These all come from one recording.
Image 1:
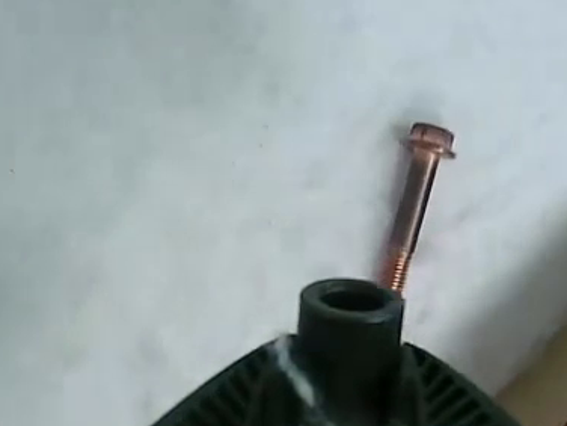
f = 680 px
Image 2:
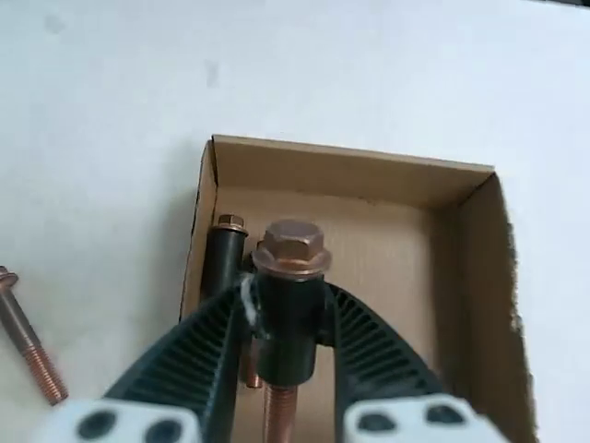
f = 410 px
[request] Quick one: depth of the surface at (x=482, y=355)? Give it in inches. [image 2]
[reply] 8.6 inches or so.
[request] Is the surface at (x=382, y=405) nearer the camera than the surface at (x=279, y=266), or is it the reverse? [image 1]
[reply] Looks like the surface at (x=382, y=405).
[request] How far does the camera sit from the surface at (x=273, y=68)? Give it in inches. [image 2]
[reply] It's about 11.2 inches away.
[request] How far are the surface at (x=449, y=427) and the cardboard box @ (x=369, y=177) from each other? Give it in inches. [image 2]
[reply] Close to 6.5 inches.
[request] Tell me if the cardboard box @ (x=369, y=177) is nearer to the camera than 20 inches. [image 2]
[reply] Yes.
